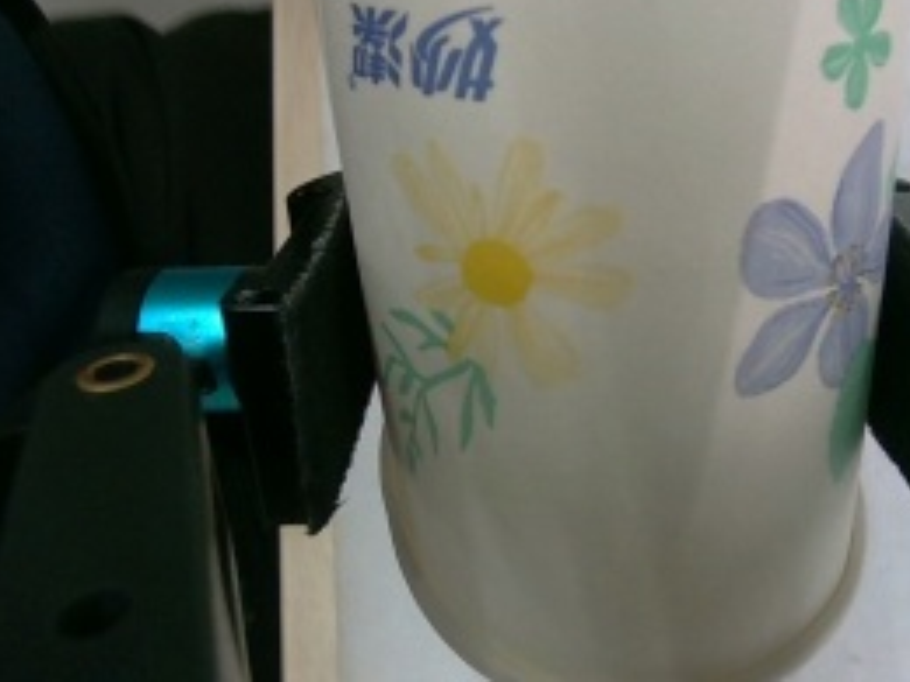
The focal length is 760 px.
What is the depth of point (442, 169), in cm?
7.0
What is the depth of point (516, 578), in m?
0.086
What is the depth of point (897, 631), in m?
0.165
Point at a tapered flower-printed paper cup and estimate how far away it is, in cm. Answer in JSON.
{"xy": [617, 8], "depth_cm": 6.1}
